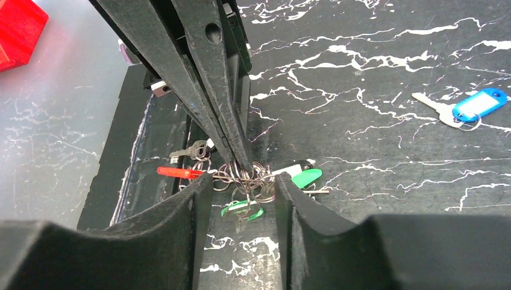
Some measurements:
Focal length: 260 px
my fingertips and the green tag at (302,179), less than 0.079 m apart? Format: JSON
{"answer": false}
